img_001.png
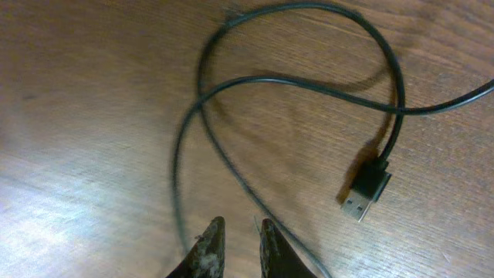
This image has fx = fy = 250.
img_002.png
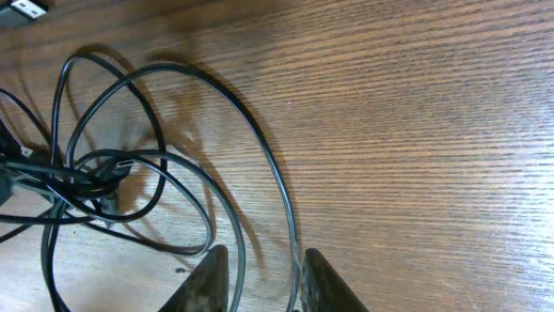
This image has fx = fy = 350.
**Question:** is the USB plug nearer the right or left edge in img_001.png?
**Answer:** right

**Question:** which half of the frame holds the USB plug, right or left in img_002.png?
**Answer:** left

